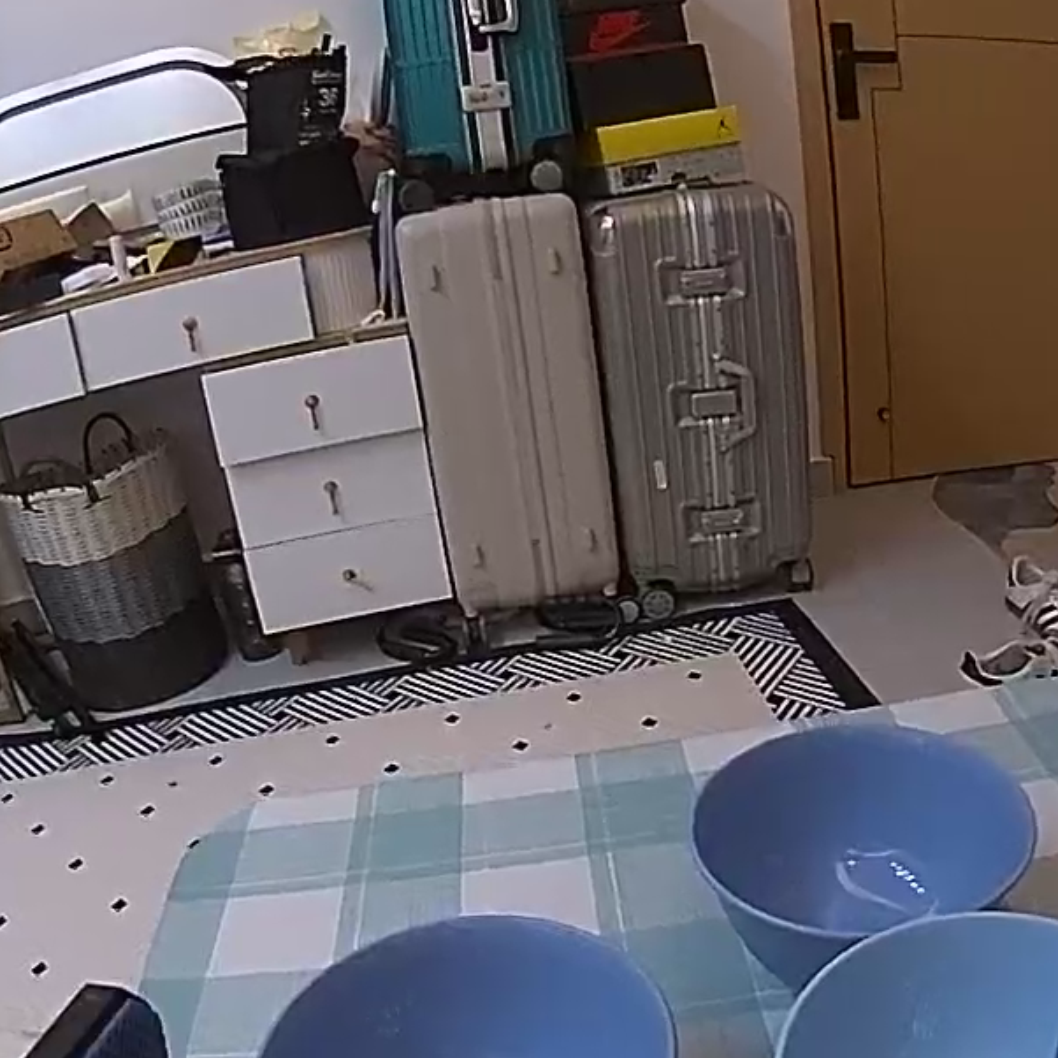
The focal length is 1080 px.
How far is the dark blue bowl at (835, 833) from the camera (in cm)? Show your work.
True size ≈ 20.1 cm
Opposite edges: (717, 892), (1002, 770)
Size in the image = √((1002 - 717)² + (892 - 770)²) = 310 px
Depth = focal length · true size / size in the image = 1080 · 20.1 / 310 = 70.0 cm
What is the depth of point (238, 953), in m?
0.741
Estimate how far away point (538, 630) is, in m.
2.445
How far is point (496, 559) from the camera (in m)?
2.343
